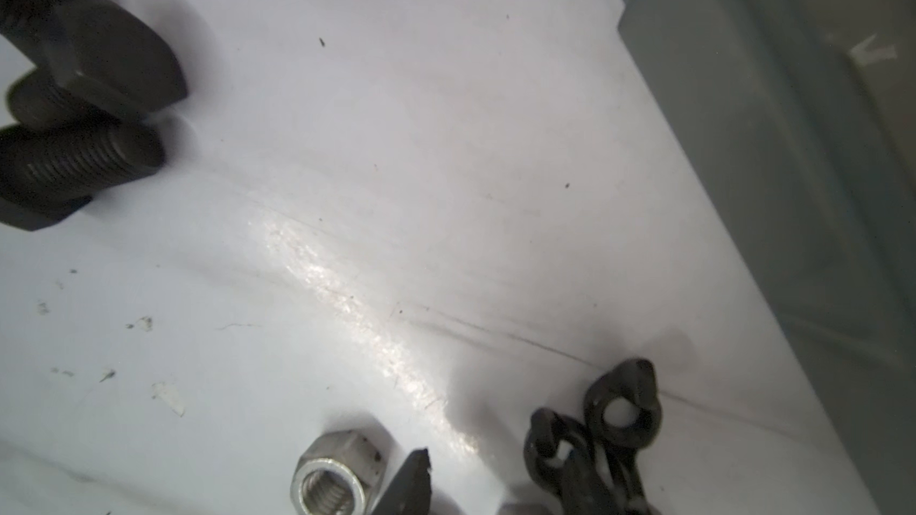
can u tell if the black bolt at (91, 159) is left or right of gripper Left, judging by the image.
camera to the black bolt at (91, 159) distance pls
[m] Roughly 0.094 metres from the viewpoint.
